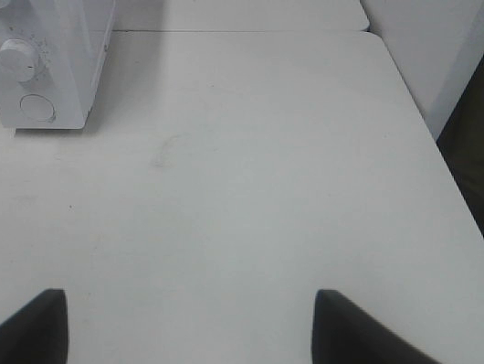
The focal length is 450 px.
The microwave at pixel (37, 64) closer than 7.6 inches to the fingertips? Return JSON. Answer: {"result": false}
